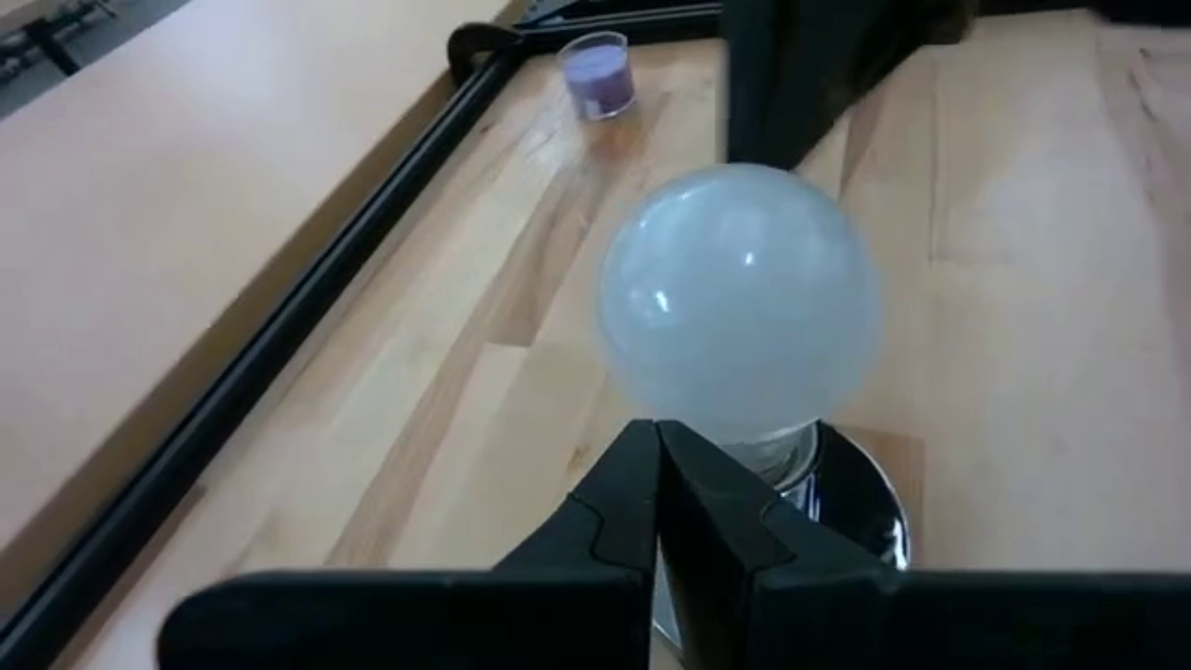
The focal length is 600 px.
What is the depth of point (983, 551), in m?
0.20
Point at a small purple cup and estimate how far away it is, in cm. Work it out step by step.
Position in the image: (596, 75)
Opposite edges: (565, 82), (629, 69)
Apparent size = √((629 − 565)² + (82 − 69)²) = 65 px
Physical size ≈ 4.7 cm
Depth = focal length × physical size ÷ apparent size = 600 × 4.7 ÷ 65 = 43.4 cm
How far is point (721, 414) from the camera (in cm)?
13.1
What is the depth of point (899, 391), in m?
0.25
